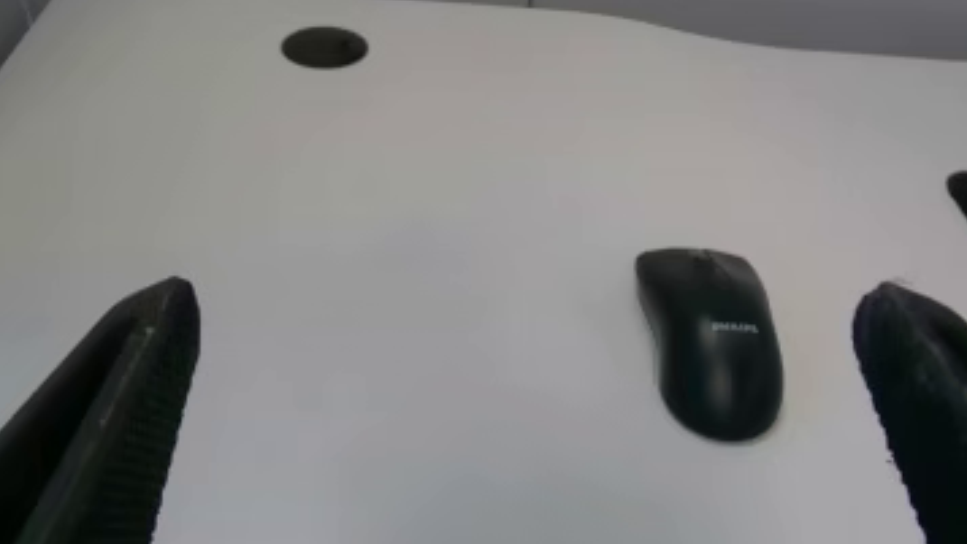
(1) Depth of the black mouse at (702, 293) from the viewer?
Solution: 0.401 m.
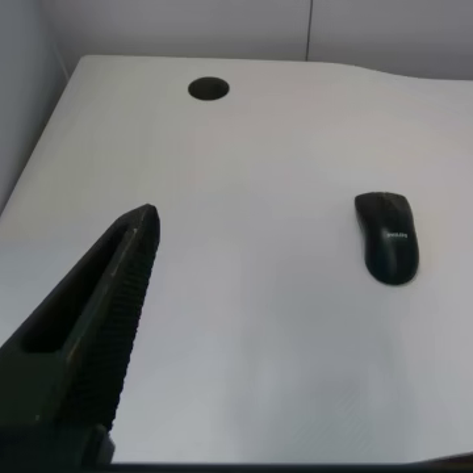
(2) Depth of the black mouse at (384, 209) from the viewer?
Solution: 0.443 m.
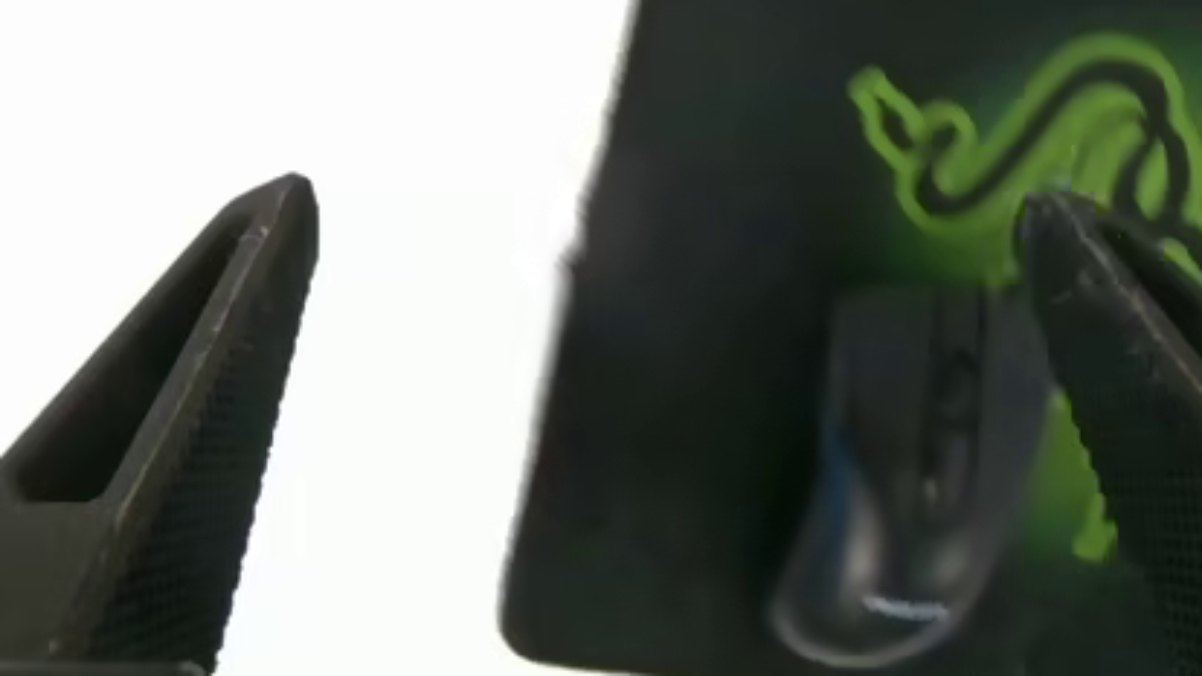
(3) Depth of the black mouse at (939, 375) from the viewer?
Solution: 0.215 m.
